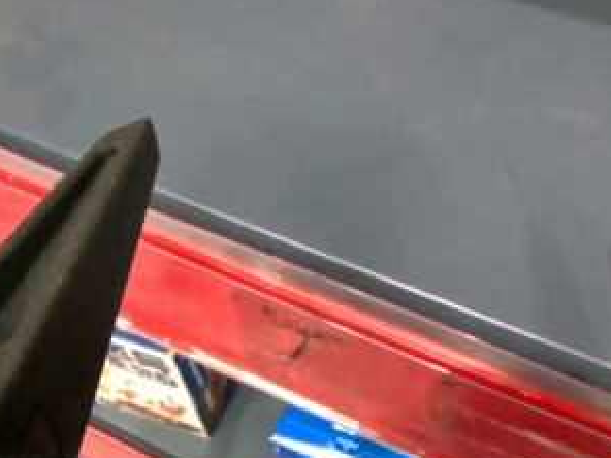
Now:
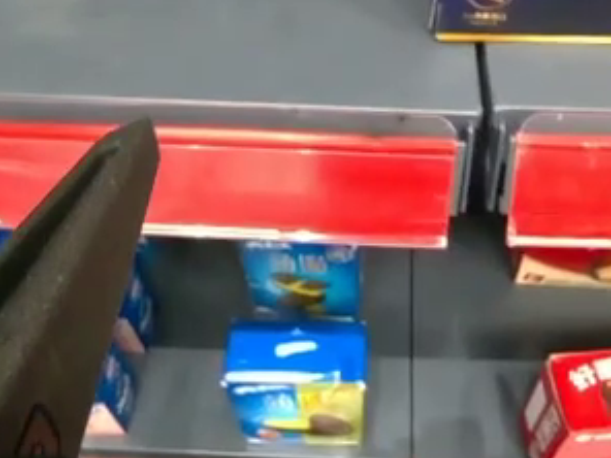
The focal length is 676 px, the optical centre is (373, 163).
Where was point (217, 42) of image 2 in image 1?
out of view
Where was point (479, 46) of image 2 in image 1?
out of view
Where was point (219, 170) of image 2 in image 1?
out of view
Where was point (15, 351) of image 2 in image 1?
on the gripper
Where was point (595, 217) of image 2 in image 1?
out of view
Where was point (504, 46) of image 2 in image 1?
out of view
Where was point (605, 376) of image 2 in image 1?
out of view
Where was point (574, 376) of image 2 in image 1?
out of view
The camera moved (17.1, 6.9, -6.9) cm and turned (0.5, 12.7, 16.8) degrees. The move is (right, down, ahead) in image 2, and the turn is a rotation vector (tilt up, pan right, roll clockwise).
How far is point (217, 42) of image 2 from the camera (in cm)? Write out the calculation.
Same point in image 1: out of view, so can't triangulate
Depth ≈ 24.4 cm
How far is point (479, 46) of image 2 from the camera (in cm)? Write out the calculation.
Same point in image 1: out of view, so can't triangulate
Depth ≈ 25.0 cm
